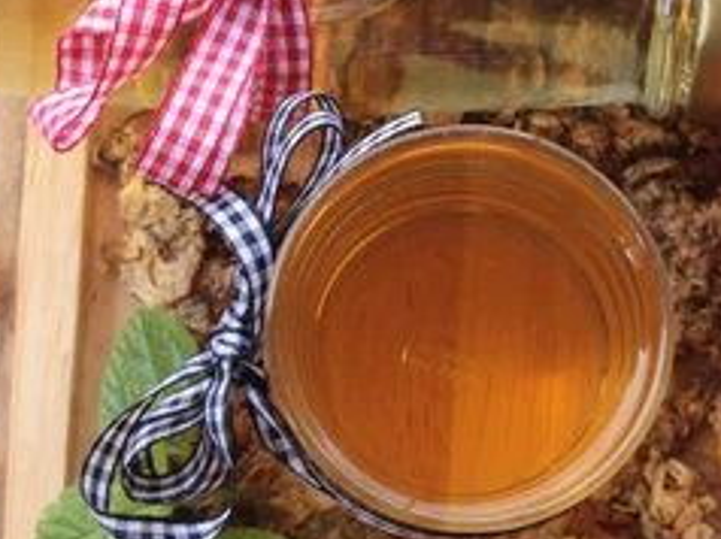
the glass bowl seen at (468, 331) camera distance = 0.626 m
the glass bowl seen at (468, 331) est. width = 0.078 m
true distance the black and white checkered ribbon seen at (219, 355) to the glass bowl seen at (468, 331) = 0.050 m
